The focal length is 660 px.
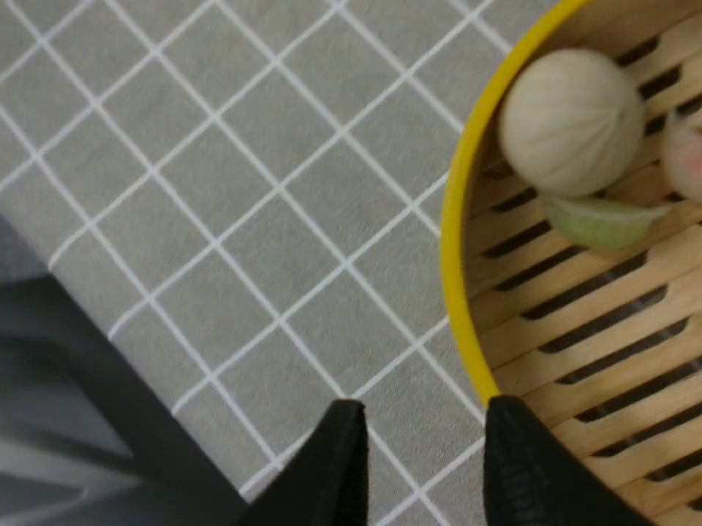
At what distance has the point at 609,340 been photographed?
235 millimetres

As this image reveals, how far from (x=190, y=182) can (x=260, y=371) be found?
3.71 inches

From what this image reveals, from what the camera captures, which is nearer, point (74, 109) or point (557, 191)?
point (557, 191)

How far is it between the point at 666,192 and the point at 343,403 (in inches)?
7.02

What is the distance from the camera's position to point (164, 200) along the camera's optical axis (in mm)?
316

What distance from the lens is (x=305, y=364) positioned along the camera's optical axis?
28.8cm

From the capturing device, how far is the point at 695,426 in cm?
22.7

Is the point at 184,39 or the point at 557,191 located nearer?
the point at 557,191

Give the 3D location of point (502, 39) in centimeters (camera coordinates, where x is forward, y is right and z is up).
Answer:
(28.9, 6.6, 9.8)

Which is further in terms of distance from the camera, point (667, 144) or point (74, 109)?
point (74, 109)

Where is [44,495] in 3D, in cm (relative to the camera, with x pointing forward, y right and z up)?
(41.9, -18.6, -14.2)

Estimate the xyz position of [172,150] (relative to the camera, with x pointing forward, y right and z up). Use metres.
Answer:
(0.319, -0.083, 0.052)

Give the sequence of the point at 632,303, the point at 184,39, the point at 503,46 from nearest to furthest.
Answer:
the point at 632,303
the point at 503,46
the point at 184,39

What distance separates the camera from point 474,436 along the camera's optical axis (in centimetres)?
26.6

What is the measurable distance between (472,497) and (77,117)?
0.25 m

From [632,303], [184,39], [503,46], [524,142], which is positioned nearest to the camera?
[524,142]

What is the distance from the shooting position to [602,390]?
0.763ft

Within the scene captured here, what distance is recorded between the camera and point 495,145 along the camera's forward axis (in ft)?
0.82

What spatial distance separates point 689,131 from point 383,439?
168 millimetres

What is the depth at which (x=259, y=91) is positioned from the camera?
1.026 ft

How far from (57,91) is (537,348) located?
0.851ft

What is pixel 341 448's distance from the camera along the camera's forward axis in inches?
3.76

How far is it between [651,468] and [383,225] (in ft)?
0.47
